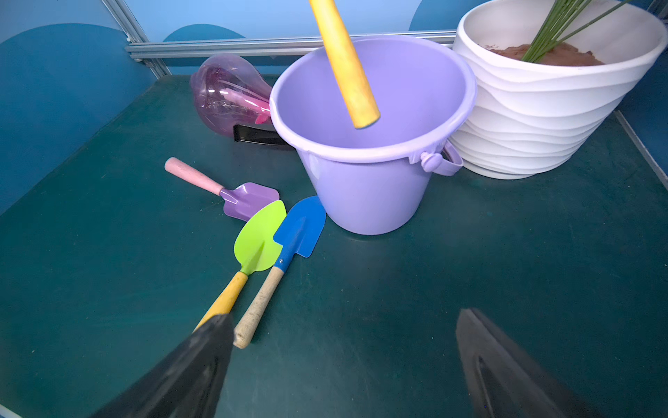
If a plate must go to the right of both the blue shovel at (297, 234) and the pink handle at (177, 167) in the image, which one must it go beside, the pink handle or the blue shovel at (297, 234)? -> The blue shovel.
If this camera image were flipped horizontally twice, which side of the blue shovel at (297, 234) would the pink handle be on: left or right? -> Left.
